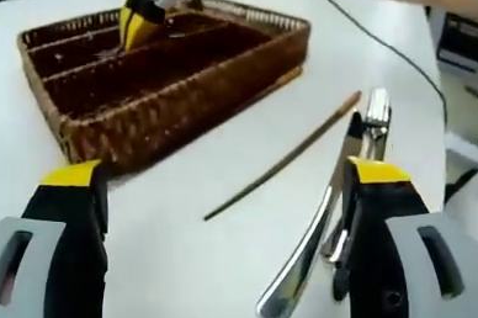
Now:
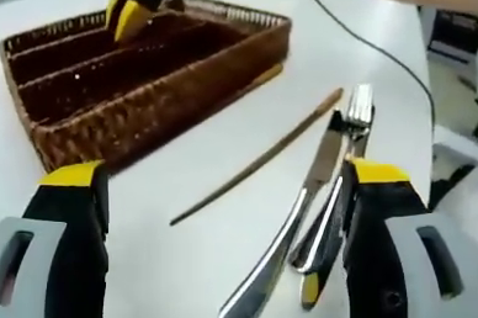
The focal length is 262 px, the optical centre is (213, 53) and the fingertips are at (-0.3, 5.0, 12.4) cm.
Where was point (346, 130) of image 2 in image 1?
[366, 130]
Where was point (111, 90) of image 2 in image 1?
[140, 86]
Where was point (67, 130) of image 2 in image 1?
[101, 123]
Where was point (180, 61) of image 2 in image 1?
[207, 59]
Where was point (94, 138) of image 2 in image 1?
[127, 133]
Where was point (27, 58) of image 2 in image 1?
[48, 52]
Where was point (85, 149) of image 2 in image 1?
[115, 144]
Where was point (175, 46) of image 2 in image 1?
[200, 45]
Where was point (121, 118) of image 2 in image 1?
[154, 114]
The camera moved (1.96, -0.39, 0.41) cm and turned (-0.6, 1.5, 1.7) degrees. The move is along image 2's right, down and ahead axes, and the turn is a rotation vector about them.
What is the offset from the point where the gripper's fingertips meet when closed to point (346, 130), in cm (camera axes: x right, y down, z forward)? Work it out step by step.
Match in image 1: (366, 130)
Lens distortion: too large to triangulate
Estimated depth ≈ 21.0 cm
Right of the camera ≈ 12.2 cm
Down from the camera ≈ 7.0 cm
Offset = (right, down, depth) - fingertips = (12.2, 7.0, 21.0) - (-0.3, 5.0, 12.4) = (12.5, 2.0, 8.6) cm
Is that point where the fingertips would close? no
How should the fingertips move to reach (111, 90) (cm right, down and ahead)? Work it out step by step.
Match in image 1: (140, 86)
Lens distortion: too large to triangulate
Estimated depth ≈ 25.3 cm
Right of the camera ≈ -10.5 cm
Down from the camera ≈ 3.8 cm
Offset = (right, down, depth) - fingertips = (-10.5, 3.8, 25.3) - (-0.3, 5.0, 12.4) = (-10.2, -1.2, 12.9) cm
Is that point where the fingertips would close? no
